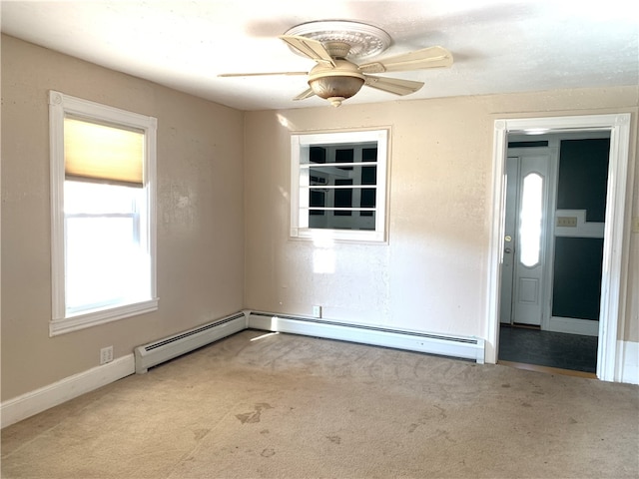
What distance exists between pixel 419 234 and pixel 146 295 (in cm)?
254

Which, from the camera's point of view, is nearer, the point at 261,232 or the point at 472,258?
the point at 472,258

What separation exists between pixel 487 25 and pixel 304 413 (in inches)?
102

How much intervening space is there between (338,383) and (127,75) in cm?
293

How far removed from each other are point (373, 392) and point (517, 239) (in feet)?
10.5

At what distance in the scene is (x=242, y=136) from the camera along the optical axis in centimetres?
490

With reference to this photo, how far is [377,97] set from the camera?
13.4 feet

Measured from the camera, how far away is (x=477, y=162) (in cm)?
398

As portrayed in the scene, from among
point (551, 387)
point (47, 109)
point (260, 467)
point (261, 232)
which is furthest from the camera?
point (261, 232)

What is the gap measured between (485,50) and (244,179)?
295 centimetres

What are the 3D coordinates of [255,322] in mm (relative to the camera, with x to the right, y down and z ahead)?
(-724, 937, 4957)

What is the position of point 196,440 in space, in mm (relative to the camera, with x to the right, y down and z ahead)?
(-724, 1182, 2592)

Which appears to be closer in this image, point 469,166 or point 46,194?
point 46,194

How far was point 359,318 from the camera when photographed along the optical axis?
15.0 ft

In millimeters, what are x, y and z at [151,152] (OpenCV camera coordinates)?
(-1404, -729, 3682)

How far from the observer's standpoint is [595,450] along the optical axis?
256 cm

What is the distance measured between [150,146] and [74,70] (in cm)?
78

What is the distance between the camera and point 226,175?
4.67 metres

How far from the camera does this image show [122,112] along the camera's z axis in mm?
3398

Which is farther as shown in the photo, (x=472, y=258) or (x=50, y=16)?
(x=472, y=258)

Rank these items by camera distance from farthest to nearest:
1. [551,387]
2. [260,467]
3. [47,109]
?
[551,387]
[47,109]
[260,467]

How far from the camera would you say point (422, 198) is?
13.8 feet

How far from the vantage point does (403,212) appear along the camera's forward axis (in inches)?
169
